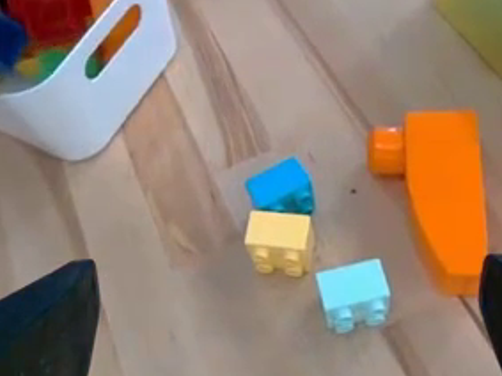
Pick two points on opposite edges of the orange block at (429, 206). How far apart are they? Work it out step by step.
Actual size: about 9.1 cm
Edge pixels: (419, 112), (437, 280)
Size in the image = sqrt((437 - 419)^2 + (280 - 112)^2) = 169 px
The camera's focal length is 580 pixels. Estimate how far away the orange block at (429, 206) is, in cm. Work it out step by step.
Distance = focal length * actual size / size in the image = 580 * 9.1 / 169 = 31.2 cm
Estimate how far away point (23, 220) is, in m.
0.366
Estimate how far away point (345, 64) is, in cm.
38.2
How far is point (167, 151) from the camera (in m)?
0.372
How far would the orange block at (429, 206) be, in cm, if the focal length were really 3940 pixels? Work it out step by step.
Distance = focal length * actual size / size in the image = 3940 * 9.1 / 169 = 212.2 cm
